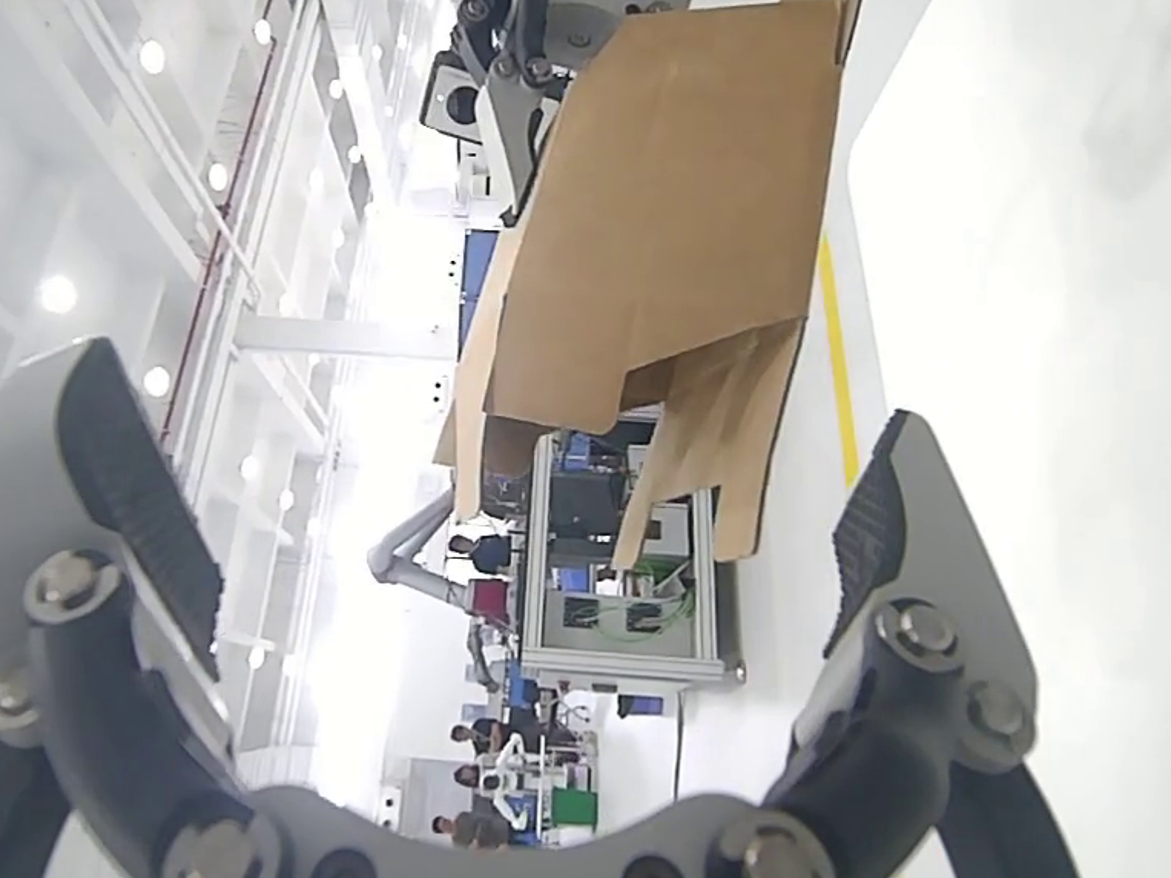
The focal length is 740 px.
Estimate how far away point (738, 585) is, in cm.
300.6
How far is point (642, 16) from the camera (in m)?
0.23
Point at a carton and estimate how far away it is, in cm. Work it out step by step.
Position in the image: (685, 200)
Edges: (537, 176), (820, 239)
Size in the image = sqrt((820 - 537)**2 + (239 - 176)**2) = 290 px
Actual size ~ 8.0 cm
Distance from the camera = focal length * actual size / size in the image = 740 * 8.0 / 290 = 20.4 cm
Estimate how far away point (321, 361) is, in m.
7.57
